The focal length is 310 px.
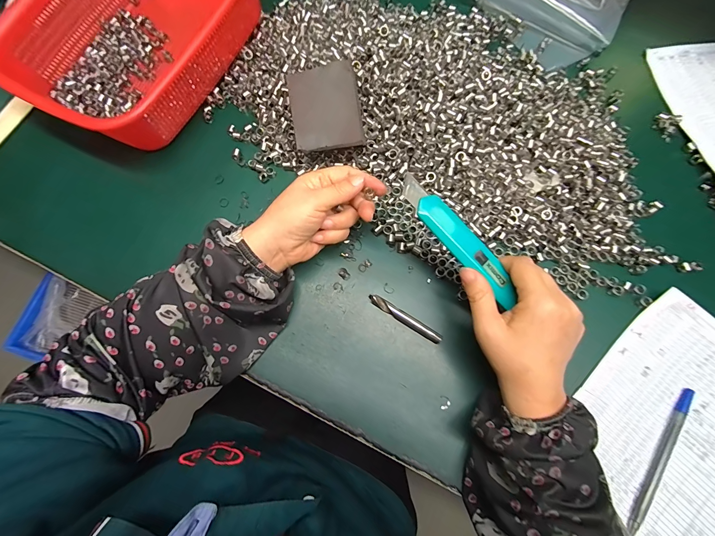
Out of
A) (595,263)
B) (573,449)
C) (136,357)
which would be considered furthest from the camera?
(595,263)

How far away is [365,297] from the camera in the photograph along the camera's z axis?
32.2 cm

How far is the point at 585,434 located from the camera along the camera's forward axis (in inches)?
8.93

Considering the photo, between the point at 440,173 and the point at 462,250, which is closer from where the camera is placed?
the point at 462,250

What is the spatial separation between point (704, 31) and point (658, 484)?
606 mm

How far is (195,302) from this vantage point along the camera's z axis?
0.262 m

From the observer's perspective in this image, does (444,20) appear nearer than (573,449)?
No

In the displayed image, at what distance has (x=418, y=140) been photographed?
0.338 m

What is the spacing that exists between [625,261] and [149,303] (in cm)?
45.5

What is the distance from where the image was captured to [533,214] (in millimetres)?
332

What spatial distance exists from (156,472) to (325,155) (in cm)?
32.8

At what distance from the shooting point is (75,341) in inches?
9.91

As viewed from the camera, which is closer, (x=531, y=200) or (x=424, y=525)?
(x=531, y=200)

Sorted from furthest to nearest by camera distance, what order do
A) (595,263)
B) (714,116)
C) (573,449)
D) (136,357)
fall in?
(714,116), (595,263), (136,357), (573,449)

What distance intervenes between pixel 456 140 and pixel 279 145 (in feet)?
0.647

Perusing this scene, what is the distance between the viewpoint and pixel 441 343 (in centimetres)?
31.2

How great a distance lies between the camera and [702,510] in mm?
272

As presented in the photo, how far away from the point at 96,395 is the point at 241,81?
0.359 metres

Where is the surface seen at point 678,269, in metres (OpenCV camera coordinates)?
(0.337, 0.001, 0.330)

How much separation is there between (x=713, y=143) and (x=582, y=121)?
154 mm

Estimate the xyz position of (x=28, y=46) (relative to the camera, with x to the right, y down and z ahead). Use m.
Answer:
(-0.369, -0.249, 0.353)

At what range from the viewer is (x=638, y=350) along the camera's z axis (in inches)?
11.98

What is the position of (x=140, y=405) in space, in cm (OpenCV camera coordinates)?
(-18.3, 11.6, 26.5)
